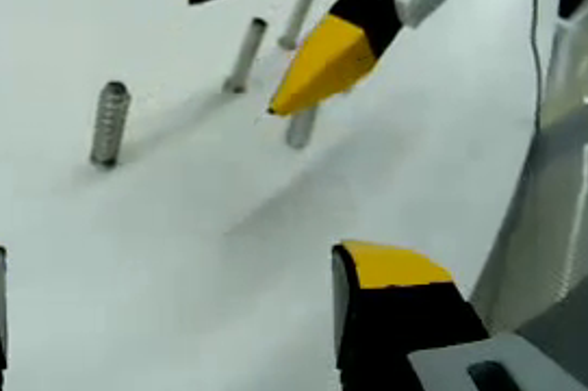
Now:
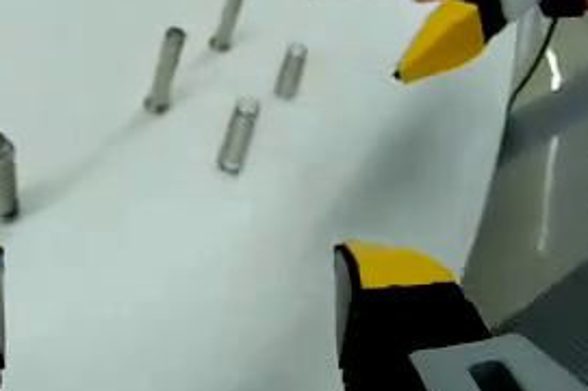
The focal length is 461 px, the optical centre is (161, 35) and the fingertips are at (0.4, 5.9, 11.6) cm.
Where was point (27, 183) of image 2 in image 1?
[127, 137]
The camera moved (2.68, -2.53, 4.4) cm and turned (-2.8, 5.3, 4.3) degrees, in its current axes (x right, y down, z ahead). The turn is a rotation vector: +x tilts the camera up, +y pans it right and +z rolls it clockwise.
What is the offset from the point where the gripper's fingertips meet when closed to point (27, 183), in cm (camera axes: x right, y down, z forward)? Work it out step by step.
Match in image 1: (127, 137)
Lens distortion: too large to triangulate
Estimated depth: about 22.3 cm
Right of the camera: about -6.9 cm
Down from the camera: about 7.7 cm
Offset = (right, down, depth) - fingertips = (-6.9, 7.7, 22.3) - (0.4, 5.9, 11.6) = (-7.3, 1.8, 10.7) cm
If I closed now, would that point be between the fingertips? no
